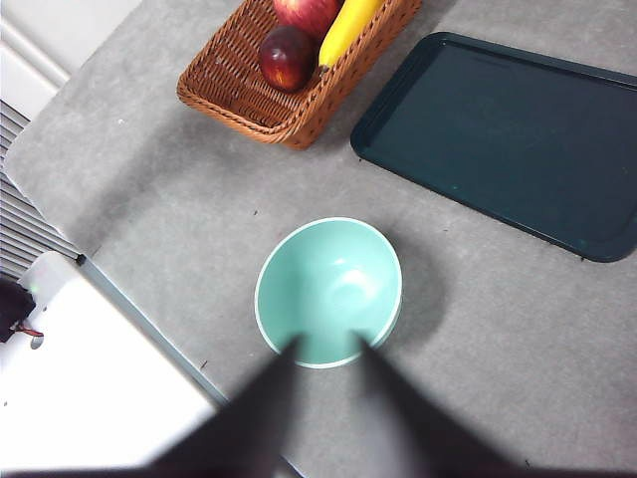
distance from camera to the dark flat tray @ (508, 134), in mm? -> Roughly 400 millimeters
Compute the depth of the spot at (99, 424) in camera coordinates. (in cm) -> Roughly 42.6 centimeters
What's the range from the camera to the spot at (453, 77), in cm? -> Roughly 44.9 centimeters
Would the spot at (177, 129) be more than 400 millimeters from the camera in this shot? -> Yep
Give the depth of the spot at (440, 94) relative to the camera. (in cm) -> Roughly 44.7 centimeters
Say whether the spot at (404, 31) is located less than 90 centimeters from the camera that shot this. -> Yep
